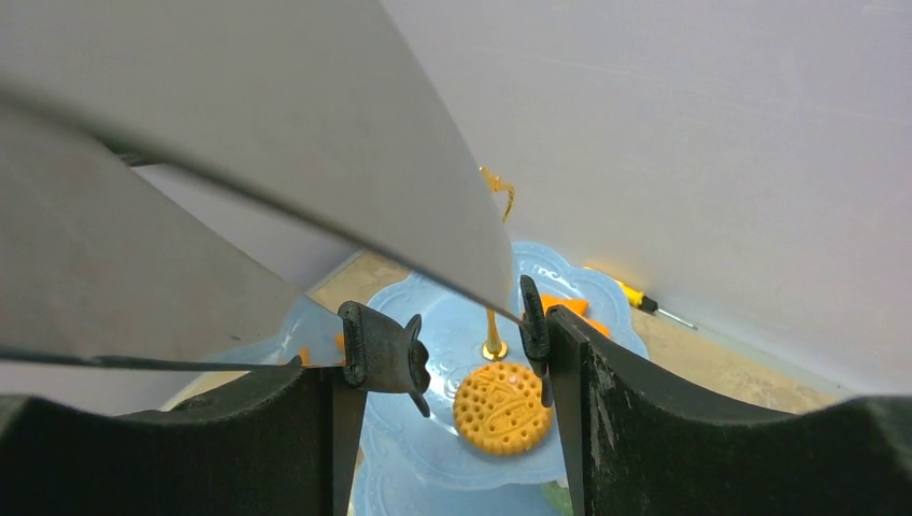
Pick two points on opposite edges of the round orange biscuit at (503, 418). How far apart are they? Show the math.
Real span ≈ 4.6 cm
Endpoints: (483, 367), (518, 453)
Span in the image = √((518 − 483)² + (453 − 367)²) = 93 px
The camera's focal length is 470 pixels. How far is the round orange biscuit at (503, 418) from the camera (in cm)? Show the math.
Depth = focal length × real span ÷ span in the image = 470 × 4.6 ÷ 93 = 23.2 cm
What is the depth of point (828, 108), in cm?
32.4
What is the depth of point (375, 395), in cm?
24.2
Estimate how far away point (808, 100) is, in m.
0.329
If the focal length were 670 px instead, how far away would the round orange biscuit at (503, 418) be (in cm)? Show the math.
Depth = focal length × real span ÷ span in the image = 670 × 4.6 ÷ 93 = 33.1 cm
